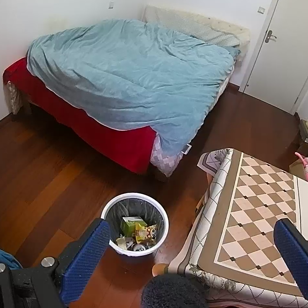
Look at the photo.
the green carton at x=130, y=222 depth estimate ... 77 cm
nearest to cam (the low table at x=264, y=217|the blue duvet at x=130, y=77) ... the low table
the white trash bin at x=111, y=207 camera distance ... 73 cm
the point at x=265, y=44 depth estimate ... 208 cm
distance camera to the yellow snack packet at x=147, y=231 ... 75 cm
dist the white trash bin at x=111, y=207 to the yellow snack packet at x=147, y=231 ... 17 cm
